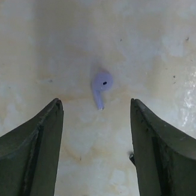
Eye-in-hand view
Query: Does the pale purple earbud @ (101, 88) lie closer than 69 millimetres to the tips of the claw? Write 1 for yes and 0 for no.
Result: 1
